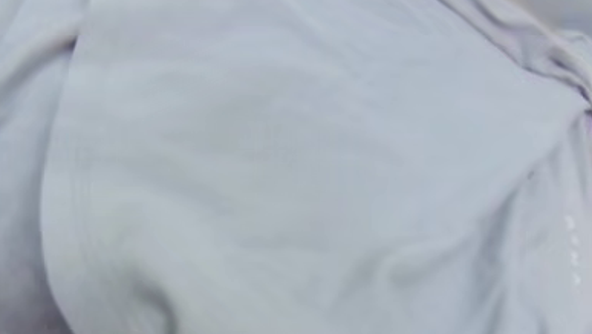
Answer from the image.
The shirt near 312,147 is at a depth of 27.6 centimeters.
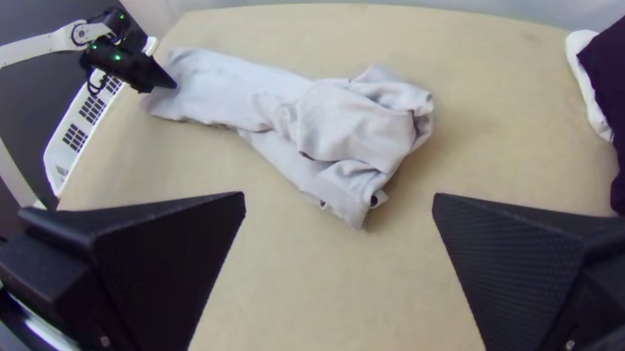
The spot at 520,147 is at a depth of 28.0 centimeters.
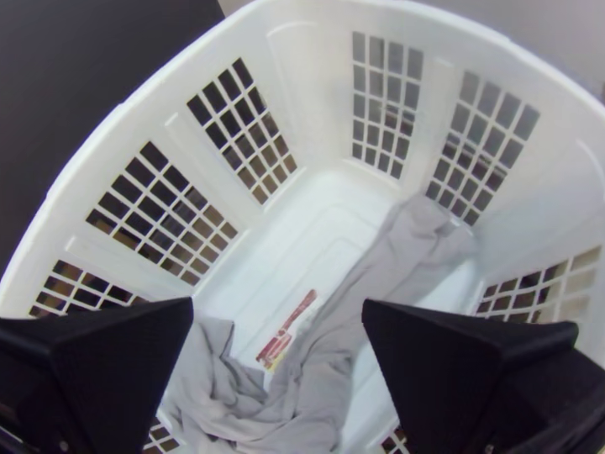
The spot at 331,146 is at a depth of 40.3 centimeters.
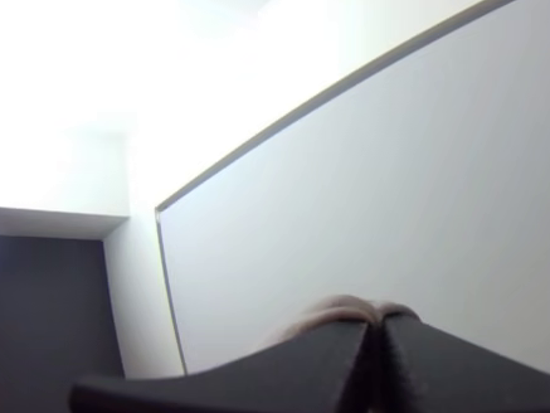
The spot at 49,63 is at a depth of 141.9 centimeters.
